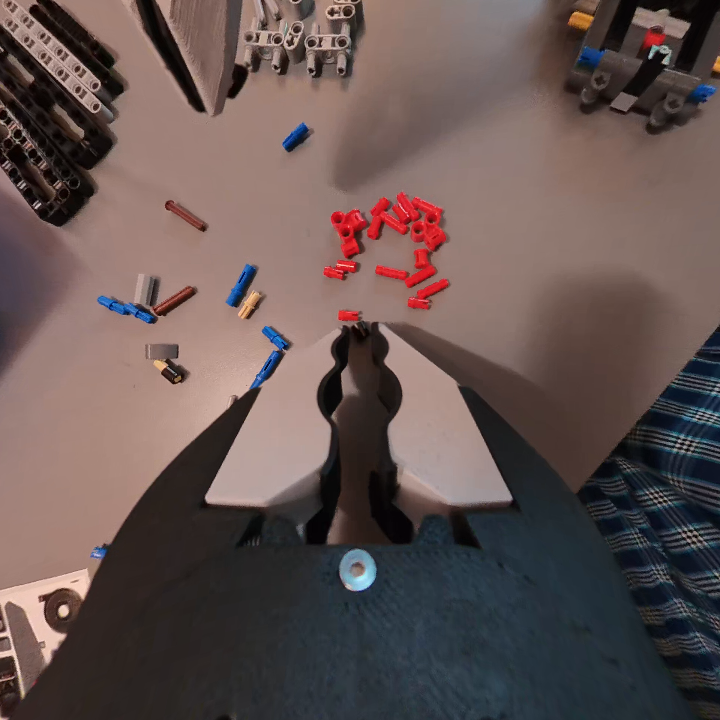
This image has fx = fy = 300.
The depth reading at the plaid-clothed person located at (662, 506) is 168 mm.
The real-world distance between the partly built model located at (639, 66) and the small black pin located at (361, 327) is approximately 160 mm.
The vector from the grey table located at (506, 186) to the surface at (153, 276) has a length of 193 mm.
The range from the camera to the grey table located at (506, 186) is 149 mm.
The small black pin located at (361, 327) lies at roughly 152 mm from the camera.
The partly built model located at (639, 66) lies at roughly 127 mm from the camera.
